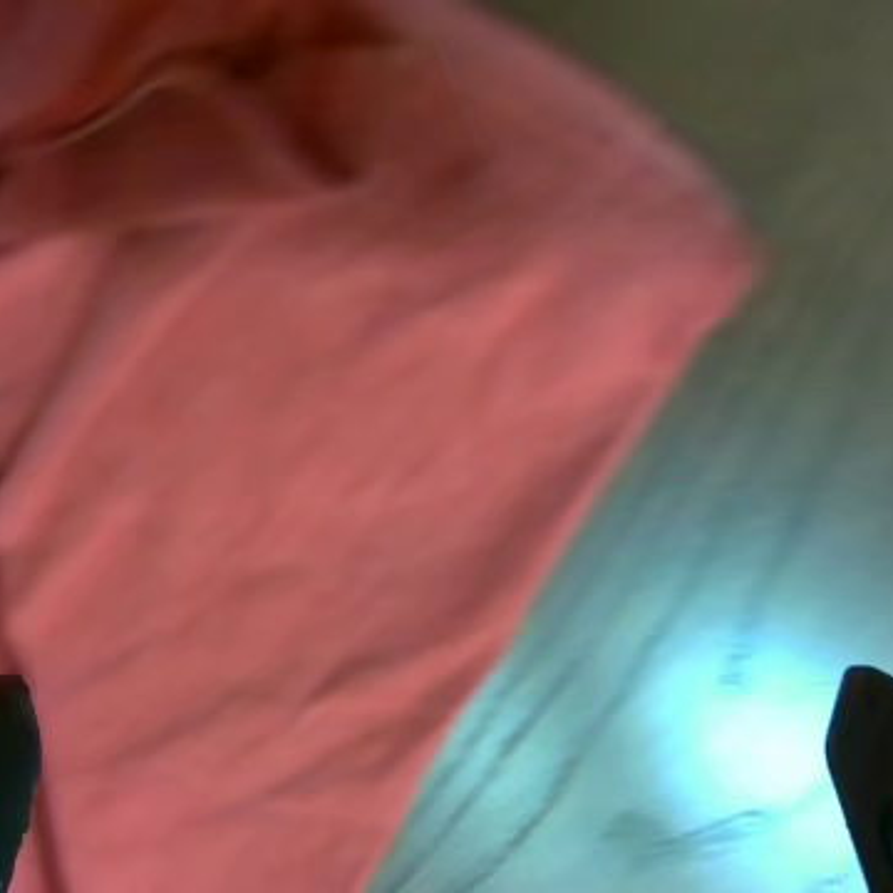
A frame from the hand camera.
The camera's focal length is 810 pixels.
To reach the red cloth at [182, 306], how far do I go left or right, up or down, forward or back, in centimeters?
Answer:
left: 6.0 / up: 2.0 / forward: 11.9
